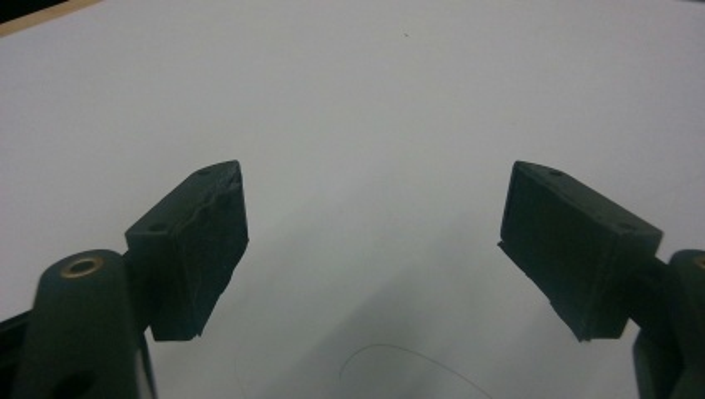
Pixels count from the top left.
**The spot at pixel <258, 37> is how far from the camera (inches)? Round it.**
Roughly 11 in.

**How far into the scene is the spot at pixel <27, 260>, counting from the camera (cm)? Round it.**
Depth: 16 cm.

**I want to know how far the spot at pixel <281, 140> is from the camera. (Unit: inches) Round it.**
Somewhere near 8 in.

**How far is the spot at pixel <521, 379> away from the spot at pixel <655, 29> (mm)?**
My estimate is 262 mm.

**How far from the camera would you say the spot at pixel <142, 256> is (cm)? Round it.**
Looks like 7 cm.

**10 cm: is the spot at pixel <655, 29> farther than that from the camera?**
yes

